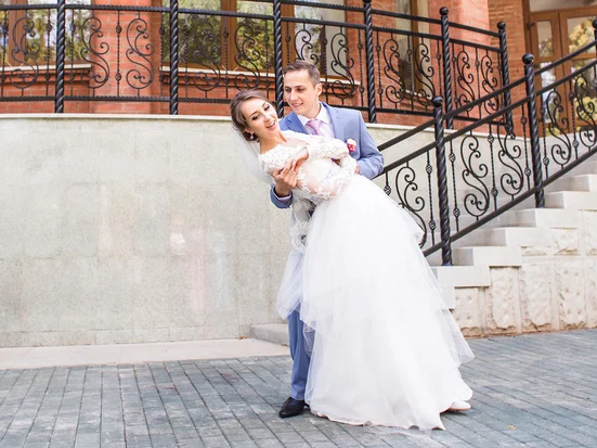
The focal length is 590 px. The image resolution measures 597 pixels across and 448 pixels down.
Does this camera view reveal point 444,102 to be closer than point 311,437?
No

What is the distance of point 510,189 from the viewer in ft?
25.7

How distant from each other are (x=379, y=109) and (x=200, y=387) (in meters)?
4.70

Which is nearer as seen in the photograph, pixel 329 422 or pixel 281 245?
pixel 329 422

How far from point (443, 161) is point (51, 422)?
4.49m

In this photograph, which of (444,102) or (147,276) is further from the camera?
(444,102)

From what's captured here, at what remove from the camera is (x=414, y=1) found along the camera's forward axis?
1224 centimetres

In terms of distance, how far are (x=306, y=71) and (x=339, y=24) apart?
4.61 m

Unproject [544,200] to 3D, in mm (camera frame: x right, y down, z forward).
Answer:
(2763, -268, 6657)

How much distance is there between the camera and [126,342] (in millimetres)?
6173

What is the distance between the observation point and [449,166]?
7881 mm

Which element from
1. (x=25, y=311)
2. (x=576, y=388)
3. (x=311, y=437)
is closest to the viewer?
(x=311, y=437)

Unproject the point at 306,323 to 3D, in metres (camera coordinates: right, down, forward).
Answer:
(0.04, 0.53, 3.14)

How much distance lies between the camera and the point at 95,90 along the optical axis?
8477 mm

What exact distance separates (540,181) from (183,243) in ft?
13.1

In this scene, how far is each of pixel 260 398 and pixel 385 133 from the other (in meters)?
4.48

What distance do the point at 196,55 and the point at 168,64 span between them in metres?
0.52

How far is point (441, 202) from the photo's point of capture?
6176mm

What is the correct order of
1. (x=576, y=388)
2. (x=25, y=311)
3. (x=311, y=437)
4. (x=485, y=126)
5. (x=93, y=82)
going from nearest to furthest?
(x=311, y=437) → (x=576, y=388) → (x=25, y=311) → (x=93, y=82) → (x=485, y=126)

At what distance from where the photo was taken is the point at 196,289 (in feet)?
20.9

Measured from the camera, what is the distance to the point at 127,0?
8233mm

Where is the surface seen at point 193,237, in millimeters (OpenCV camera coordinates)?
(-1136, 141, 6417)

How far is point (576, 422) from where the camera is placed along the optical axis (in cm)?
303
